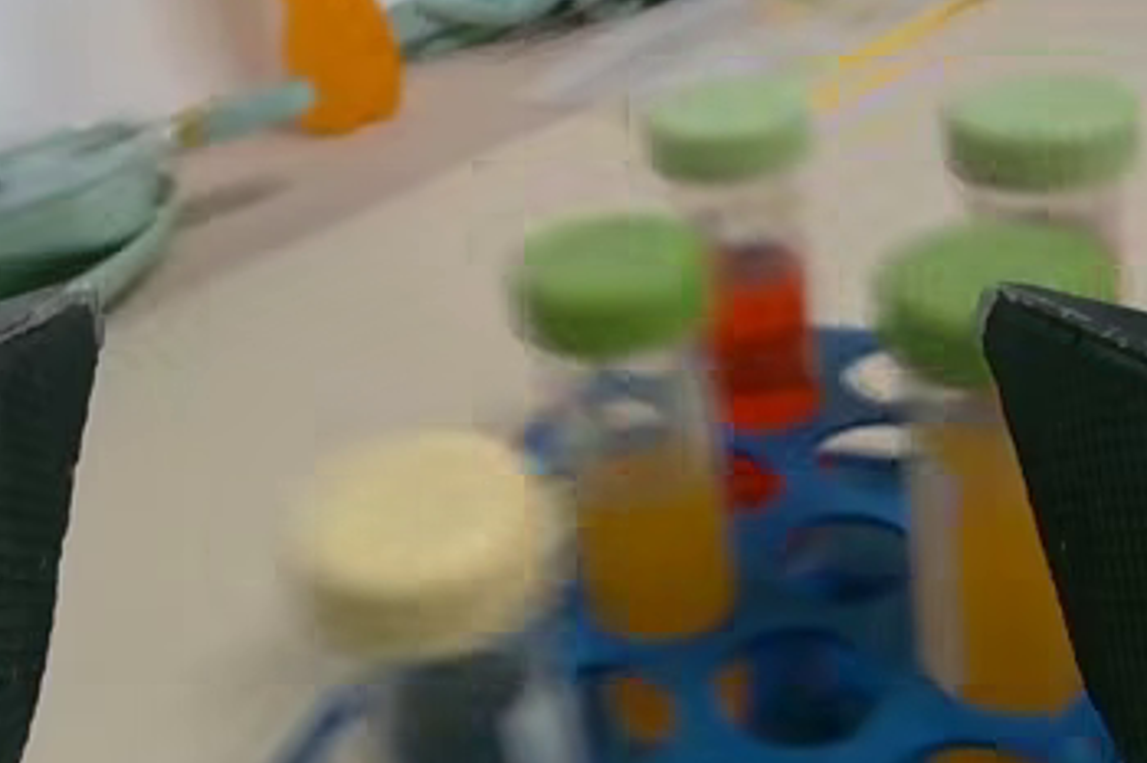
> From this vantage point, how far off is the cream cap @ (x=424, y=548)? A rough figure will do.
roughly 166 millimetres
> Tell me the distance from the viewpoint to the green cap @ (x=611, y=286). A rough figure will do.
roughly 219 millimetres
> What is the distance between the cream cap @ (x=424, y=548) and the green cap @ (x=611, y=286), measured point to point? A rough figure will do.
roughly 69 millimetres
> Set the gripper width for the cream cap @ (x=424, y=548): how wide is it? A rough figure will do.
roughly 36 millimetres
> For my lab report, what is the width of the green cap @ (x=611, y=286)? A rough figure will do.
roughly 33 millimetres
